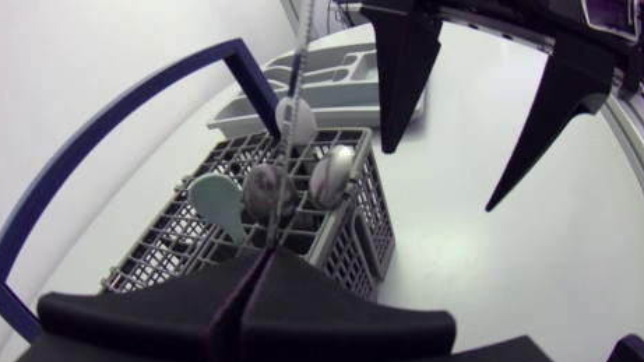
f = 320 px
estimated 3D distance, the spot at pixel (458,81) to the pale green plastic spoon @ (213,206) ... 45.0 centimeters
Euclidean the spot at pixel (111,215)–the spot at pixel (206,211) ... 51.8 centimeters
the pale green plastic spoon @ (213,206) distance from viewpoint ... 14.9 centimeters
